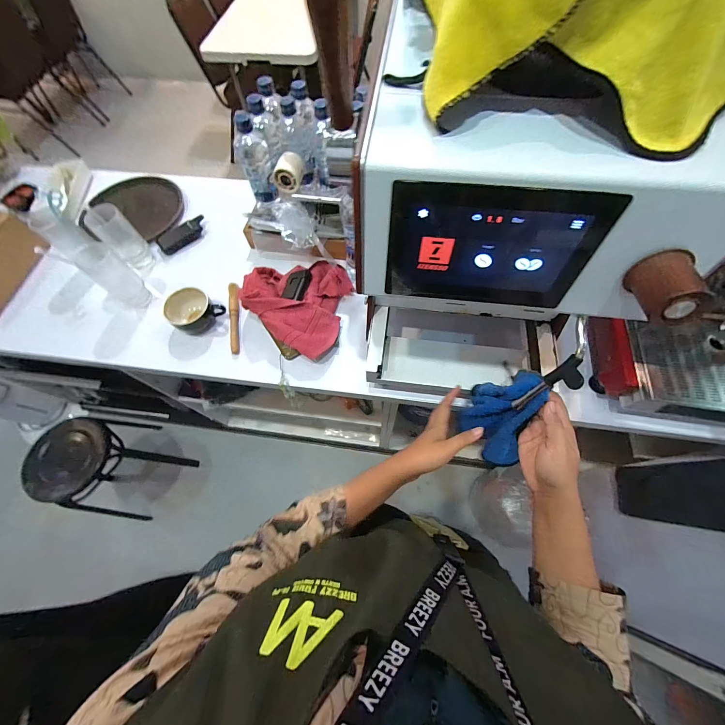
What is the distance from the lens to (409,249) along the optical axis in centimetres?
31.1

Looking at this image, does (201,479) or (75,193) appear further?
(201,479)

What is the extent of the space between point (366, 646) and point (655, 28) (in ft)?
1.56

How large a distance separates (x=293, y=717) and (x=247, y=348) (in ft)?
1.93

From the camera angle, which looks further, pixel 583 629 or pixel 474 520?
pixel 474 520

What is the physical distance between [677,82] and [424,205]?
195 mm

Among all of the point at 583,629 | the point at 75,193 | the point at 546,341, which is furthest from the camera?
the point at 75,193

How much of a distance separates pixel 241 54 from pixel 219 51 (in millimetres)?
113

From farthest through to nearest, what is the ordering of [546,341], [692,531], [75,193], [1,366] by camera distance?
[1,366] > [75,193] > [692,531] > [546,341]

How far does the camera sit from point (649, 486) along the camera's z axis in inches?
34.46

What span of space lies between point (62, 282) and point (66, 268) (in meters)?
0.04

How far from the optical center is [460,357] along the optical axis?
574 mm

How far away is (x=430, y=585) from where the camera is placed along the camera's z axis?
26.4cm

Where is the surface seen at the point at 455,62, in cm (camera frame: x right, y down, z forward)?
(7.1, -23.1, 24.0)

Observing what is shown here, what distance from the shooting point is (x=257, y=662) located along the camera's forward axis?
199 millimetres

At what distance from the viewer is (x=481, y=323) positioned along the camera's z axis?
658 mm

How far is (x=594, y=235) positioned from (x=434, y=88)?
185 mm

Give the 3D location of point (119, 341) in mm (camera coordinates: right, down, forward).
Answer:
(-571, -48, 732)

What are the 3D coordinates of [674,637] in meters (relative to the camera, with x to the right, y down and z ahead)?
(0.792, 0.699, 0.792)

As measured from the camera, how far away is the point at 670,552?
0.82 metres

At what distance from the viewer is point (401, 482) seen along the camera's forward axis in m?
0.45

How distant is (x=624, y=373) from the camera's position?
1.783ft

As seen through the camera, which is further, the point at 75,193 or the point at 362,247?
the point at 75,193
